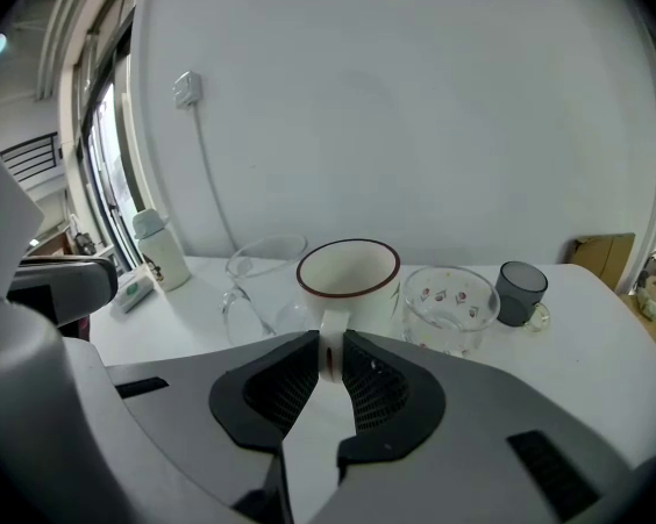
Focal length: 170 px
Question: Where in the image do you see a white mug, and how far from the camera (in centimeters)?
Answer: (348, 277), 15.7 cm

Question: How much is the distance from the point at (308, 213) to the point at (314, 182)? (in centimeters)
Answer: 7.4 cm

